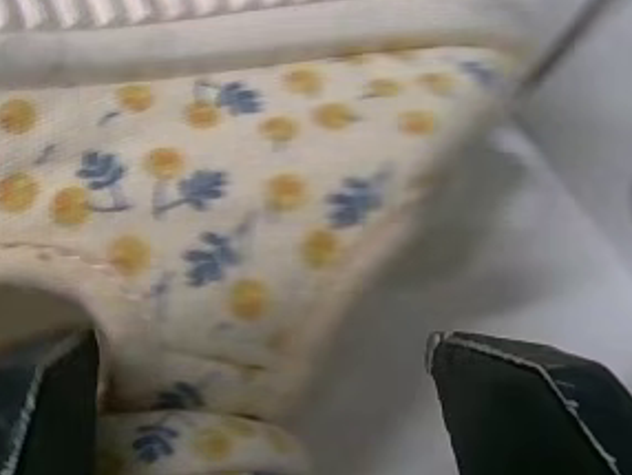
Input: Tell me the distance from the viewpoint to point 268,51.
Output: Point 268,51 sits about 12.3 centimetres away.
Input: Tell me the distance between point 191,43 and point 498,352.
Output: Around 5.8 centimetres, point to point.
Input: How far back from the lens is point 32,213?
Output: Roughly 10.2 centimetres.
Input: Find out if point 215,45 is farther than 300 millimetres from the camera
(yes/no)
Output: no
